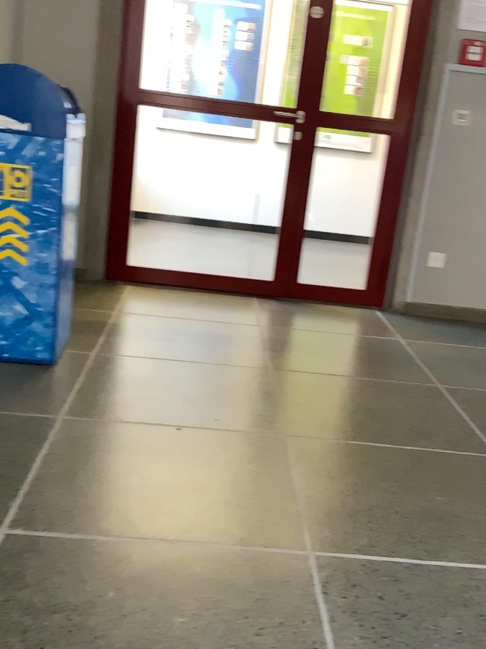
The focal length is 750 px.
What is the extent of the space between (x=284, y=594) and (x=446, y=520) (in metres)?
0.60

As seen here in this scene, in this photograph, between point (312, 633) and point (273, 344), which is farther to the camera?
point (273, 344)

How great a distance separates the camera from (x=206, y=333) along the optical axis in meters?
3.52

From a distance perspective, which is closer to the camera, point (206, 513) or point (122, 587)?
point (122, 587)

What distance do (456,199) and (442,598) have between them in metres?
3.03

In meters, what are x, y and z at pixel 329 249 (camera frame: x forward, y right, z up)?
(4.84, 0.56, 0.49)

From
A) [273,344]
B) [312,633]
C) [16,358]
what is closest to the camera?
[312,633]

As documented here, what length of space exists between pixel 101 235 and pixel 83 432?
213 cm

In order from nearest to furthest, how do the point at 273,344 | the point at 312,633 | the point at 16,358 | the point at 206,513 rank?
1. the point at 312,633
2. the point at 206,513
3. the point at 16,358
4. the point at 273,344

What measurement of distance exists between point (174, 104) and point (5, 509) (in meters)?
2.90

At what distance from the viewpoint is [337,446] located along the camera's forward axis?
245 cm

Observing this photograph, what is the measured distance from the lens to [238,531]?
1884 mm

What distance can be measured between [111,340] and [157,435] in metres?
0.97

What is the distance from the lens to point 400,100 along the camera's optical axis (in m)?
4.17

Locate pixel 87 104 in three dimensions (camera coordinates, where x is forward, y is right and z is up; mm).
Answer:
(4061, -847, 1194)

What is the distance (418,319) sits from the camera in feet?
13.9

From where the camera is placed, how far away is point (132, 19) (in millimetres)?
4035

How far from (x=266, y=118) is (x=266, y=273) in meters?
0.92

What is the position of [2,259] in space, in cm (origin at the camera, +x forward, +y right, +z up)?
(277, -88, 24)

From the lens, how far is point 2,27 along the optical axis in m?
3.51

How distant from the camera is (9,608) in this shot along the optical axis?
4.96 ft

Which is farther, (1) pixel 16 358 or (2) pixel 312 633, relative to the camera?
(1) pixel 16 358

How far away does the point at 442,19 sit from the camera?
4.03 metres
